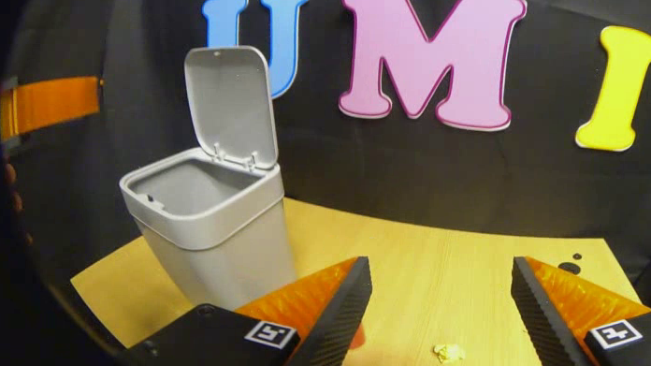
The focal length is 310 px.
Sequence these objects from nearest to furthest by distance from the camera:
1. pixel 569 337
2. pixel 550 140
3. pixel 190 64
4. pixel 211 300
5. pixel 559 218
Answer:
pixel 569 337
pixel 211 300
pixel 190 64
pixel 550 140
pixel 559 218

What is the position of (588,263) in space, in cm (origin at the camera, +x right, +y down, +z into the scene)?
(60.3, 26.9, 49.9)

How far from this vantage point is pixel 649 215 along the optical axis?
44.6 centimetres

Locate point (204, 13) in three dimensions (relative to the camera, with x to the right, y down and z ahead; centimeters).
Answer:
(-35.7, -44.1, 60.7)

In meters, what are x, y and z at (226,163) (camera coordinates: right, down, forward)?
(-0.166, -0.029, 0.478)

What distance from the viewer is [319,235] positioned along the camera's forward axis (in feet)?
2.466

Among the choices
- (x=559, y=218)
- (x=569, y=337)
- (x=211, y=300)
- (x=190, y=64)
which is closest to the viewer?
(x=569, y=337)

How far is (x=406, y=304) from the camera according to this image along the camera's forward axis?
1.725ft

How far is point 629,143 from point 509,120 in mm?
317

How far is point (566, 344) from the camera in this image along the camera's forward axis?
5.7cm

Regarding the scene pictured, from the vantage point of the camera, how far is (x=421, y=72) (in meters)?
0.508

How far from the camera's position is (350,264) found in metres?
0.152

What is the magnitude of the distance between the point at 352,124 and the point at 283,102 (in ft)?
0.580

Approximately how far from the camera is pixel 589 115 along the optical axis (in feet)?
1.357

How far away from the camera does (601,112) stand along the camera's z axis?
39.7cm

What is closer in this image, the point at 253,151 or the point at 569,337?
the point at 569,337

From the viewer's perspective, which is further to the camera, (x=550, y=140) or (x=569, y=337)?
(x=550, y=140)

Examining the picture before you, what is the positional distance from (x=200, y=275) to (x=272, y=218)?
14.7cm

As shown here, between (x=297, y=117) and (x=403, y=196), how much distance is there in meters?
0.327

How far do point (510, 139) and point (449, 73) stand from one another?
0.672 ft

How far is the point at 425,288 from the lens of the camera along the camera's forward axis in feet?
1.831

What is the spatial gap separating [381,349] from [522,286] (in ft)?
1.359

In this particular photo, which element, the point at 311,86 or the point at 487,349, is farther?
the point at 311,86
